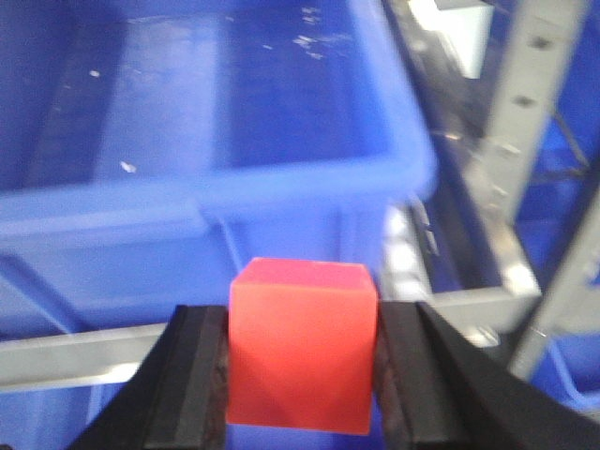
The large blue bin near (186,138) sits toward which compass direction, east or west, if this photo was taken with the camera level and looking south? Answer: East
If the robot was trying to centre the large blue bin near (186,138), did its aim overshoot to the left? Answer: No
